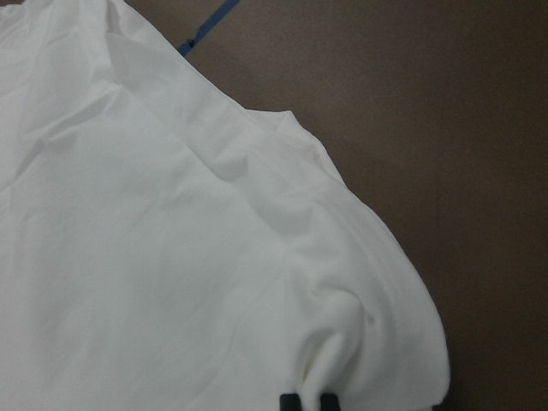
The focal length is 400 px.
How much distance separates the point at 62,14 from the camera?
0.381 metres

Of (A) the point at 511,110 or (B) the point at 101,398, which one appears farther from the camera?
(B) the point at 101,398

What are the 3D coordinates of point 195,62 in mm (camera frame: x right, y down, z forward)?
(-65, -116, 325)

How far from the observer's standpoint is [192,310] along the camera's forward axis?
0.867ft

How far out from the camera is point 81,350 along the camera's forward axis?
0.283 m

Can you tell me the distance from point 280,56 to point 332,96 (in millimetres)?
55

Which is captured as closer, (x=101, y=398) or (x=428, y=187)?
(x=428, y=187)

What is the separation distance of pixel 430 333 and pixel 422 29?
208 mm

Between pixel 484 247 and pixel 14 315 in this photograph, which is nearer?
pixel 484 247

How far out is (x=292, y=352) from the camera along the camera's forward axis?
0.168m

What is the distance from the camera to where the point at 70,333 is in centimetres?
29.1

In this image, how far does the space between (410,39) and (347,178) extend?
10.7 centimetres

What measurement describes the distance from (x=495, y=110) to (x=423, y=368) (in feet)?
0.552

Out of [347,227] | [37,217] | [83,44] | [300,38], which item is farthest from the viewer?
[83,44]

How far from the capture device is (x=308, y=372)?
16.3 cm

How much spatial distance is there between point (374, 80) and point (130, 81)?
0.193 meters

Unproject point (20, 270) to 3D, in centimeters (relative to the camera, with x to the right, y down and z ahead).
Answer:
(-20.7, 5.4, 32.1)

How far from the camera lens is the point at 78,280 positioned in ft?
0.984

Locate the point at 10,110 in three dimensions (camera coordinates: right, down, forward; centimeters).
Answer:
(-25.2, -9.0, 37.6)

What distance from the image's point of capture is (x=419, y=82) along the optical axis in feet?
0.870

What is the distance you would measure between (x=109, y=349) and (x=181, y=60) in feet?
0.734

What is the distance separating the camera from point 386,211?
253mm

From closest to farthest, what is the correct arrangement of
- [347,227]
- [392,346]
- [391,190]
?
[392,346], [347,227], [391,190]
